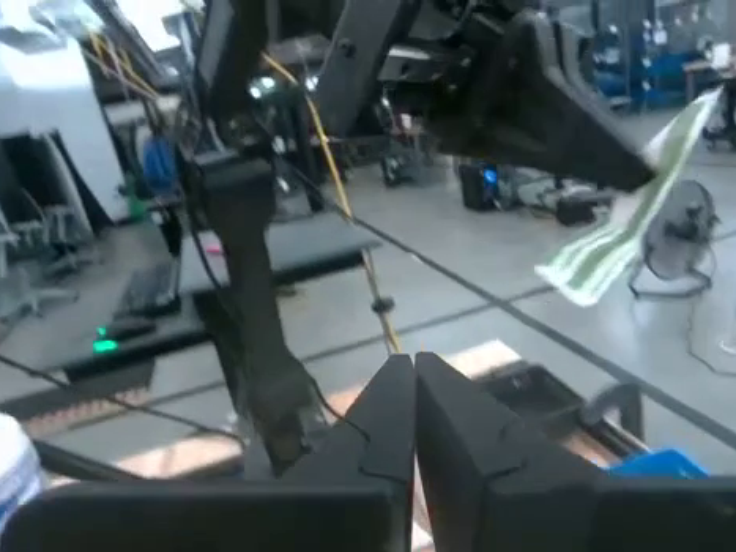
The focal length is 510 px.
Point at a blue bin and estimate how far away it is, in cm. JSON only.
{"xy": [659, 464], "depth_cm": 51.2}
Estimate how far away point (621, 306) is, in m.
2.784
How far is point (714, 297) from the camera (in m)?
2.667
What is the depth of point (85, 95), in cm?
459.2
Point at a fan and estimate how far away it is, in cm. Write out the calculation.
Position in the image: (680, 231)
Edge pixels: (669, 297), (680, 182)
Size in the image = sqrt((680 - 669)**2 + (297 - 182)**2) = 116 px
Physical size ~ 62.0 cm
Distance = focal length * physical size / size in the image = 510 * 62.0 / 116 = 272.6 cm
